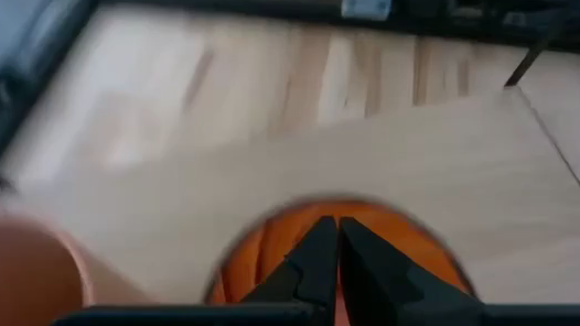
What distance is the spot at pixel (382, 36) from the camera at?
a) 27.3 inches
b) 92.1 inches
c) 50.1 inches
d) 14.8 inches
d

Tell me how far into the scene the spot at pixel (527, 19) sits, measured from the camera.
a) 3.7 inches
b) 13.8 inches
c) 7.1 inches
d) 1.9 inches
b

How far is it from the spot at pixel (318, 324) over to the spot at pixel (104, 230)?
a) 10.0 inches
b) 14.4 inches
a

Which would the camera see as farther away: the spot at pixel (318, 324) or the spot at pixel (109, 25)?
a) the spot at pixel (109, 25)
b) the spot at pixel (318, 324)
a

